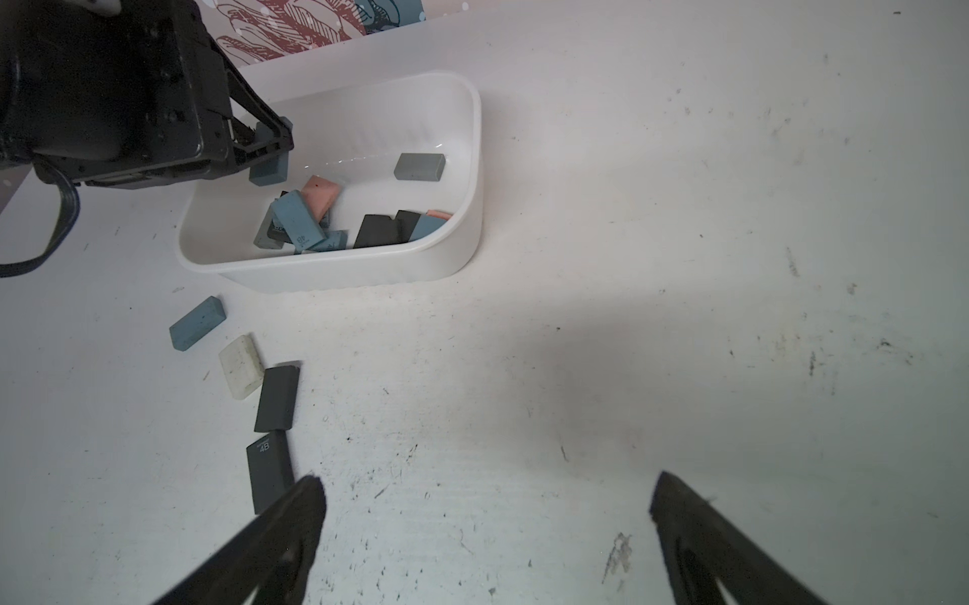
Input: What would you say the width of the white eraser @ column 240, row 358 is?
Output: About 30 millimetres, judging by the image.
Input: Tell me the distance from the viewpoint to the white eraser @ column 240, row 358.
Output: Its depth is about 278 millimetres.
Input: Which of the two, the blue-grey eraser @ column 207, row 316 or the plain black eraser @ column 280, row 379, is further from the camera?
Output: It would be the blue-grey eraser.
